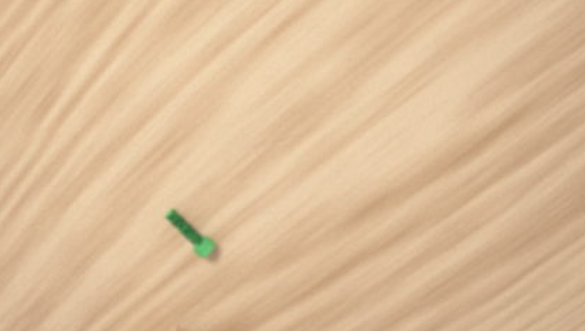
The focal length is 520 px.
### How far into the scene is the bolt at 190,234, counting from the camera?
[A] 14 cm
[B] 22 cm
B

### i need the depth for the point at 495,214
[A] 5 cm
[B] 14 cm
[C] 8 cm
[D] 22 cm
D

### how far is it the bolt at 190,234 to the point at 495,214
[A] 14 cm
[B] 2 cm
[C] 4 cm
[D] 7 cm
A

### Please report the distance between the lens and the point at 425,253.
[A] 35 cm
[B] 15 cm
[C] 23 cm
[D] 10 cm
C

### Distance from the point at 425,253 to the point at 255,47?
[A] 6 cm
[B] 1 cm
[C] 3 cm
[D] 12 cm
D

